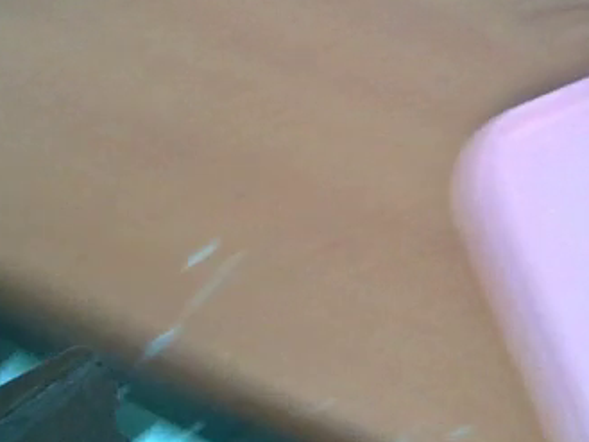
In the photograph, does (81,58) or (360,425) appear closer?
(360,425)

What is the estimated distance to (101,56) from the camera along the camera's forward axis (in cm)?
32.0

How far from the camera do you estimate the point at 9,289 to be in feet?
1.032

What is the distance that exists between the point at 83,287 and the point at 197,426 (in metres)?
0.079

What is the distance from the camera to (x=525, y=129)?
0.866 ft

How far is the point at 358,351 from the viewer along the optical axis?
0.275 meters

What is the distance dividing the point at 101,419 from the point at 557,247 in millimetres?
206

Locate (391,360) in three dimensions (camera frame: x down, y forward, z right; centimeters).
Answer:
(5.3, 27.1, 3.7)

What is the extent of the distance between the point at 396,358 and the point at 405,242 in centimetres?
4.4

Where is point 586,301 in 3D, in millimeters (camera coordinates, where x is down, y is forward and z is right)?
(31, 253, 109)

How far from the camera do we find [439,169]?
0.276 metres

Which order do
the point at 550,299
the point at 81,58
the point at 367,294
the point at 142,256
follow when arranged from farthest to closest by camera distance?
the point at 81,58
the point at 142,256
the point at 367,294
the point at 550,299

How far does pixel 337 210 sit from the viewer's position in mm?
284

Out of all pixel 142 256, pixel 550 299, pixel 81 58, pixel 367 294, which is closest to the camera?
pixel 550 299

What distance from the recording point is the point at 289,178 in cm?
29.1

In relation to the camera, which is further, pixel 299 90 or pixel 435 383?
pixel 299 90

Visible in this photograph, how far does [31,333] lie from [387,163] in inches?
6.02

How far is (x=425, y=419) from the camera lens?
26.5cm

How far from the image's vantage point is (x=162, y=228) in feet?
0.990

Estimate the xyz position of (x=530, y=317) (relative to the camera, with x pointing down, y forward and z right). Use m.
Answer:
(0.036, 0.257, 0.088)

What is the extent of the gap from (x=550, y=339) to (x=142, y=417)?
15.3 cm

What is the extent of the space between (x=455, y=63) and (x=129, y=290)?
16.2cm
